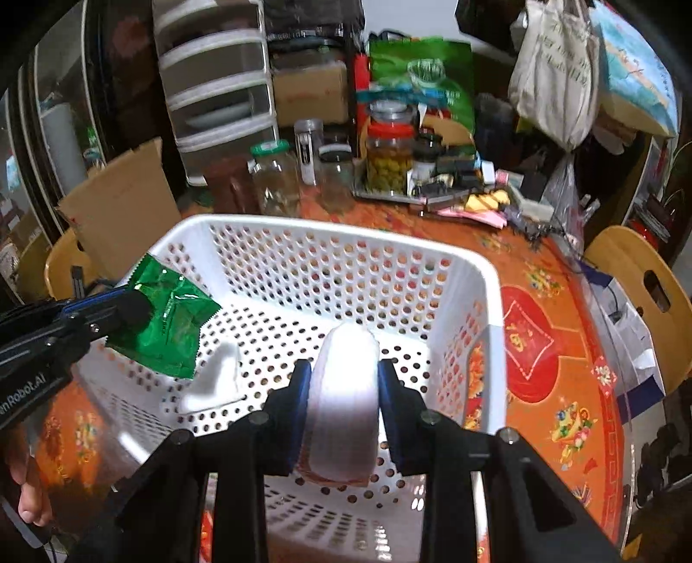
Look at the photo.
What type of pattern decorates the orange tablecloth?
Floral

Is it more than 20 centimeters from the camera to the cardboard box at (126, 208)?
yes

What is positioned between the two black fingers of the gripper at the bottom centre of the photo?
The gripper has a white, rounded, soft-looking object between its fingers.

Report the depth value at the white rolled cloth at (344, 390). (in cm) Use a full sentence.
The picture puts the white rolled cloth at (344, 390) at a depth of 10.2 centimeters.

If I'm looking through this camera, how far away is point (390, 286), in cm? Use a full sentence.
The distance from the camera to point (390, 286) is 23.7 centimeters.

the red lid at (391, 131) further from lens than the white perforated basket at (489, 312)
yes

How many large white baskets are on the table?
One basket

